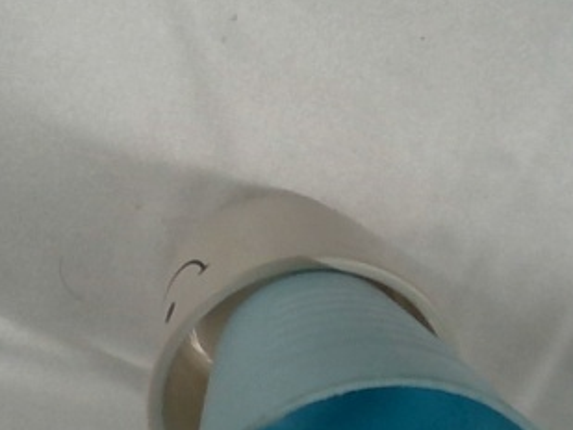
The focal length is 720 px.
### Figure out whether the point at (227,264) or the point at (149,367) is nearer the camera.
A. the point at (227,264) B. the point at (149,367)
A

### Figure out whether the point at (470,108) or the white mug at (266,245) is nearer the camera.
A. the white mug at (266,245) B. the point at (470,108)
A

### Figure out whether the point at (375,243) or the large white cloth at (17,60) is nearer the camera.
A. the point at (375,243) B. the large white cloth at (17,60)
B

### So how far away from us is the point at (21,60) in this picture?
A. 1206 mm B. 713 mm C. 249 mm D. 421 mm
C

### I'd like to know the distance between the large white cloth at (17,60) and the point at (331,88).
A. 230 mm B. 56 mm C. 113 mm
C

